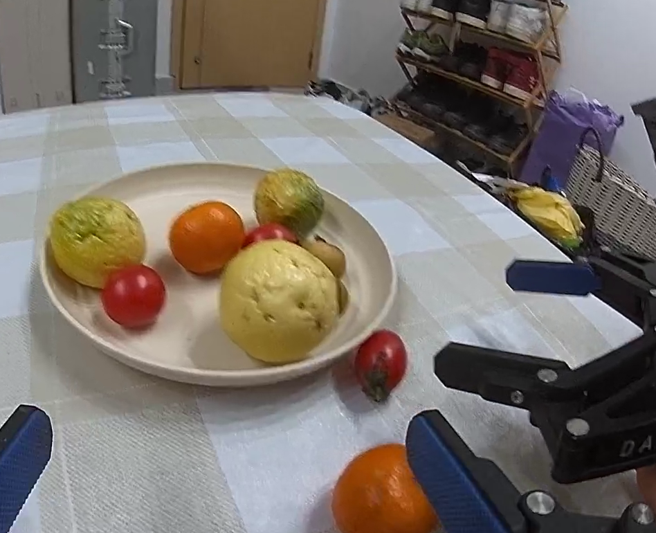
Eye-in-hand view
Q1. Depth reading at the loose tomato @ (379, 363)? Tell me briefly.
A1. The loose tomato @ (379, 363) is at a depth of 21.3 cm.

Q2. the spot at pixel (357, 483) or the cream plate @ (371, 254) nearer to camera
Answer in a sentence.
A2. In the comparison between the spot at pixel (357, 483) and the cream plate @ (371, 254), the closer to the camera is the spot at pixel (357, 483).

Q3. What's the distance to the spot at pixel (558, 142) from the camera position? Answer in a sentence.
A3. The z-distance from the camera to the spot at pixel (558, 142) is 135.2 cm.

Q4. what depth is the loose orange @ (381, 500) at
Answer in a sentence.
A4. The camera is separated from the loose orange @ (381, 500) by 14.2 cm.

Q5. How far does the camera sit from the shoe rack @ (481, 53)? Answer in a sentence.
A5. The shoe rack @ (481, 53) lies at roughly 168.2 cm from the camera.

